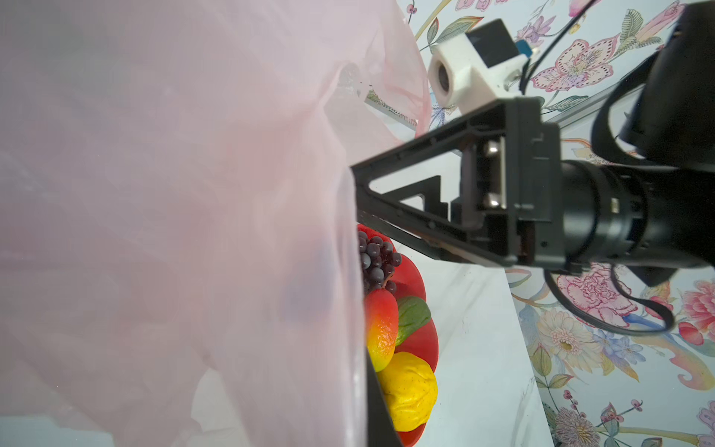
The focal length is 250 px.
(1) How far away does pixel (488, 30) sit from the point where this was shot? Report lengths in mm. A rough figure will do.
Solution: 148 millimetres.
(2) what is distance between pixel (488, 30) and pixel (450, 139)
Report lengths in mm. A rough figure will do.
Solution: 94 millimetres.
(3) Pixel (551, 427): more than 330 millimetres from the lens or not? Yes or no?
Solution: Yes.
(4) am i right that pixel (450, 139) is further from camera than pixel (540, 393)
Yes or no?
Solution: No.
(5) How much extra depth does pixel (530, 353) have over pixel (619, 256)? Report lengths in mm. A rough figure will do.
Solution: 562 millimetres.
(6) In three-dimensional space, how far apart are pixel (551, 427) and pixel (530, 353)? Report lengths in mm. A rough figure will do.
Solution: 158 millimetres.
